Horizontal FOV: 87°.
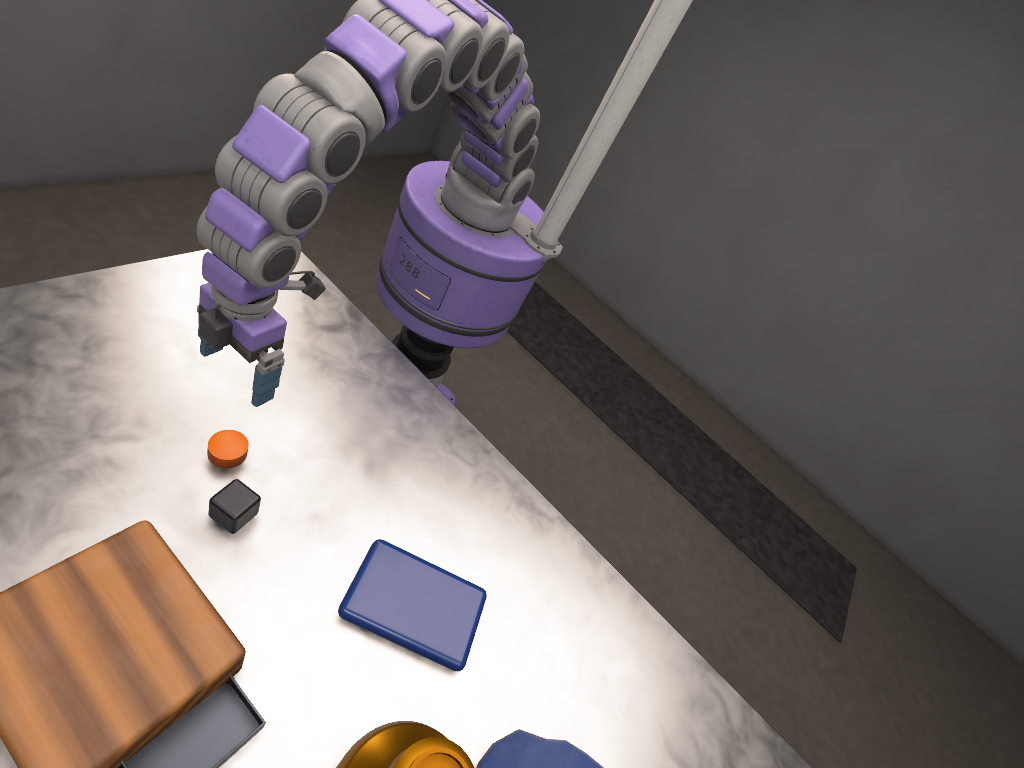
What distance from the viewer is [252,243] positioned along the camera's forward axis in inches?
21.25

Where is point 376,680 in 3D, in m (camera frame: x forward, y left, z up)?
(0.728, 0.183, -0.400)

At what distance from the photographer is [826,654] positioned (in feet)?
7.031

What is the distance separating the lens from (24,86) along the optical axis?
71.33 inches

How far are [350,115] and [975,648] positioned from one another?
11.333 ft

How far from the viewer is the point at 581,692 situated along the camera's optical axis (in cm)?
83.2

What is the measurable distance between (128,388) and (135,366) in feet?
0.154

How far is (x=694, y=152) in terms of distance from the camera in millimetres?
2634

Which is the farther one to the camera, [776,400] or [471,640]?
[776,400]

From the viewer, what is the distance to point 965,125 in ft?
6.693

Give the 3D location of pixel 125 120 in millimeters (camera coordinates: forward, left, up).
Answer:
(2110, 1513, 1032)

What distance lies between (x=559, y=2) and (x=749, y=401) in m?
2.304

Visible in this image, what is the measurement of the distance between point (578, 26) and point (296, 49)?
4.527 ft

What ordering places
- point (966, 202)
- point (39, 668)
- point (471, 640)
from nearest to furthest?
1. point (39, 668)
2. point (471, 640)
3. point (966, 202)

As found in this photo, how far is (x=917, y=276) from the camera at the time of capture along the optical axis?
229.7cm

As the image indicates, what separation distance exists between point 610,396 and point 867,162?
1461mm

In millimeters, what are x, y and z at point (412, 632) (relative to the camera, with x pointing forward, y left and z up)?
(762, 141, -351)

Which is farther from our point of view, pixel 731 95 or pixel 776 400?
pixel 776 400

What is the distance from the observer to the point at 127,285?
0.975 m

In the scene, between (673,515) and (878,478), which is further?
(878,478)

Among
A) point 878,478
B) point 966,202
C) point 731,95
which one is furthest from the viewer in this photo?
point 878,478

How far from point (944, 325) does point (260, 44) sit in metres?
3.148

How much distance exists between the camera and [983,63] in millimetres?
1953
